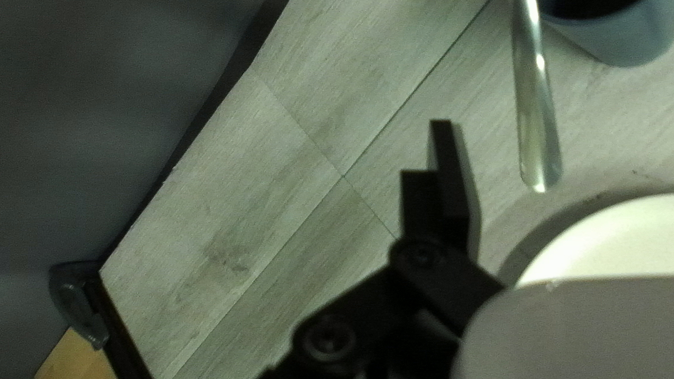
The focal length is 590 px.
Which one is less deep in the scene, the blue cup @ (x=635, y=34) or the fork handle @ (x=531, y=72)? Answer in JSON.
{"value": "fork handle"}
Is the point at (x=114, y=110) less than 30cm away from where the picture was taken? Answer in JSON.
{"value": false}
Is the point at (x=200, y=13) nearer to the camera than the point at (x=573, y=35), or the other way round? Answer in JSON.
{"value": "point at (x=573, y=35)"}
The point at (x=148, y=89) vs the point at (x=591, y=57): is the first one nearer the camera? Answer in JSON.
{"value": false}
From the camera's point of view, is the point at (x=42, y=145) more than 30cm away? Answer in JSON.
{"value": true}
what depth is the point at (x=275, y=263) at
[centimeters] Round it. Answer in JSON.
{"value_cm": 54}
